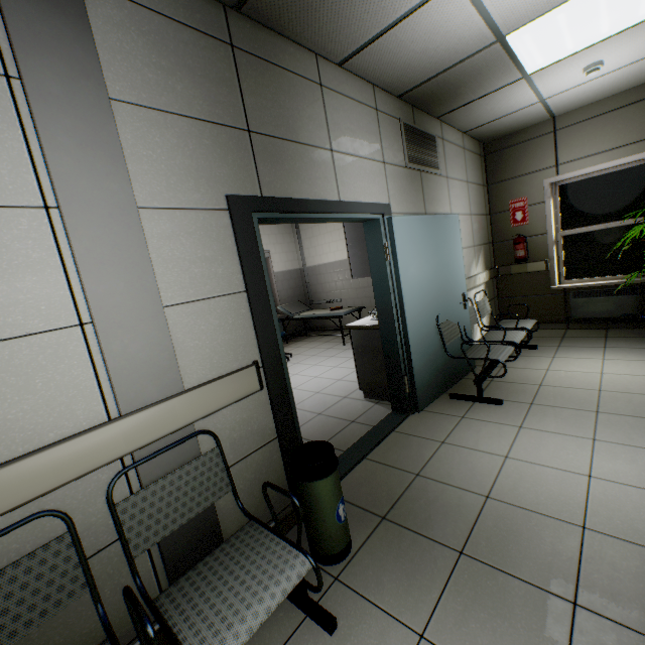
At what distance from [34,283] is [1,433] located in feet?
1.88

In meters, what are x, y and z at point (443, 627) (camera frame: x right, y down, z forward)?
(0.55, 1.38, 1.46)

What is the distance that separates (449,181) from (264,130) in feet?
10.6

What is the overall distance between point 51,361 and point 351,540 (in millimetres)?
1843

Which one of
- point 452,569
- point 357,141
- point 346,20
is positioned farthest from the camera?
point 357,141

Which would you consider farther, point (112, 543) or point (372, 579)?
point (372, 579)

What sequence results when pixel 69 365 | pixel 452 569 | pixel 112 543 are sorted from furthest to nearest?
pixel 452 569 → pixel 112 543 → pixel 69 365

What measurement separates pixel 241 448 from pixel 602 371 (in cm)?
403

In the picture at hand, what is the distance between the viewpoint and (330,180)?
8.50 ft

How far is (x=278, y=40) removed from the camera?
2.23 m

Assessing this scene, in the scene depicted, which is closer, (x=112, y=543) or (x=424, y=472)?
(x=112, y=543)

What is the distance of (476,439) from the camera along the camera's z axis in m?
2.80

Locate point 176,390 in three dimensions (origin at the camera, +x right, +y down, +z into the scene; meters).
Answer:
(-0.74, 0.34, 1.63)

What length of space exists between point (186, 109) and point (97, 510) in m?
2.01

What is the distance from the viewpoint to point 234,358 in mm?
1915

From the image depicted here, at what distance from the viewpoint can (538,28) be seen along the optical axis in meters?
2.67

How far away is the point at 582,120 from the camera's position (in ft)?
15.3

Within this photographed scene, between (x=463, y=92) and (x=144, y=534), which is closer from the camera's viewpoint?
(x=144, y=534)

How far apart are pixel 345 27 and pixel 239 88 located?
96 cm

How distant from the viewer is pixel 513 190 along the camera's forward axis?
5410 mm

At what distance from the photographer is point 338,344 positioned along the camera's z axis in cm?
727

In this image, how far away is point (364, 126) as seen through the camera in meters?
2.96

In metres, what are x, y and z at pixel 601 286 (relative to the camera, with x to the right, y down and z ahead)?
(4.29, -0.55, 4.96)
